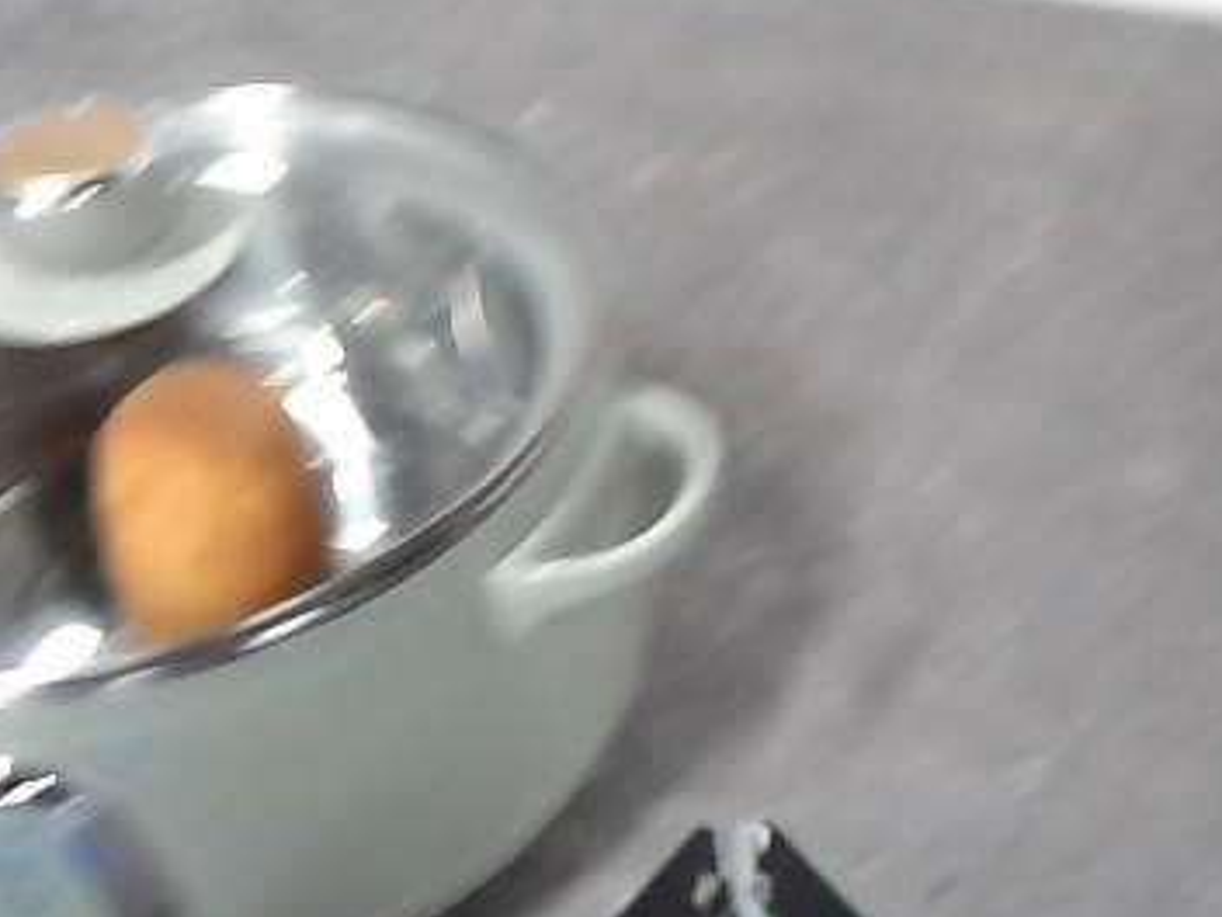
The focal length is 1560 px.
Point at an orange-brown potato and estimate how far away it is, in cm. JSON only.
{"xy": [203, 494], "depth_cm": 41.4}
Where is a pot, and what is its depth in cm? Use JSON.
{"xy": [258, 745], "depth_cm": 34.4}
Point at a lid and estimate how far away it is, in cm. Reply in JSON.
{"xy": [119, 415], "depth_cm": 42.8}
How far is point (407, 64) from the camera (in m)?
0.805
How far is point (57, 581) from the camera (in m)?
0.482
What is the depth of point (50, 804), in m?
0.337
